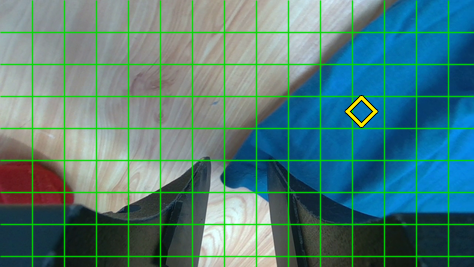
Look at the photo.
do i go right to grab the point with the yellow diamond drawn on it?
yes
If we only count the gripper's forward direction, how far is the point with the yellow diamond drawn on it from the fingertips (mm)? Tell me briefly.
I'd say 14 mm.
